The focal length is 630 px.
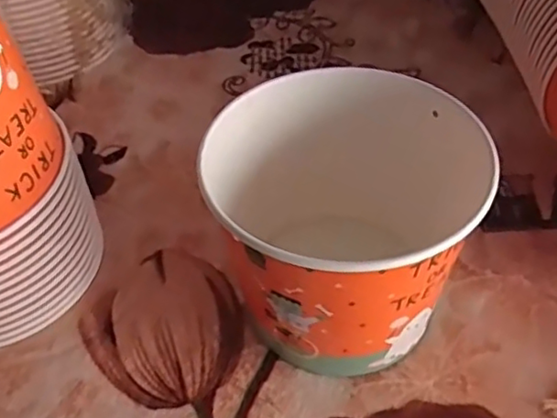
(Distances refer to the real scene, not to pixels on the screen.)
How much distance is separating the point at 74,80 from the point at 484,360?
48.6cm

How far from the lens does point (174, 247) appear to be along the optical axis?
0.492 metres

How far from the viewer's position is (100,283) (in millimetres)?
471

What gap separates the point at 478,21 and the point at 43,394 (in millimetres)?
565

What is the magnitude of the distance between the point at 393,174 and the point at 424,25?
1.093 feet

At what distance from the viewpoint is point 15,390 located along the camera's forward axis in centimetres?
41.3

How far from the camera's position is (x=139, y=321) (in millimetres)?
446

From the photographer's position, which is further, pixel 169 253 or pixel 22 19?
pixel 22 19

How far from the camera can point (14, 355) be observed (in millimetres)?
431

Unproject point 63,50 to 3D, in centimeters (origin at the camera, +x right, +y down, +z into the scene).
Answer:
(-21.8, -16.0, 63.5)

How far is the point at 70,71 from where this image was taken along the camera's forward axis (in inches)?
25.91

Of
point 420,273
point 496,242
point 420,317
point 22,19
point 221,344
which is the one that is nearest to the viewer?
point 420,273

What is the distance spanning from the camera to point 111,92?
648 mm

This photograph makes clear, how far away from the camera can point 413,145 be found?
1.347 ft

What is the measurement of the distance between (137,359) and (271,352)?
90mm

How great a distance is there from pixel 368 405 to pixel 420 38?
0.422 meters

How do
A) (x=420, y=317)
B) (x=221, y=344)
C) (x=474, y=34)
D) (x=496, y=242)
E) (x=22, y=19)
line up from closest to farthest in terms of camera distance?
(x=420, y=317)
(x=221, y=344)
(x=496, y=242)
(x=22, y=19)
(x=474, y=34)

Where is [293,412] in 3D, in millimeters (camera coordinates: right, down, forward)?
(9, 126, 393)

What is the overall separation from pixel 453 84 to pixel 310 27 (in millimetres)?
180

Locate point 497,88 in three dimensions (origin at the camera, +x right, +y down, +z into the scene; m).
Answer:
(0.209, -0.115, 0.609)

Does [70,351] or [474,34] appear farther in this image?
[474,34]

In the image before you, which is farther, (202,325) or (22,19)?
(22,19)

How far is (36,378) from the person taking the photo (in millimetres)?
419
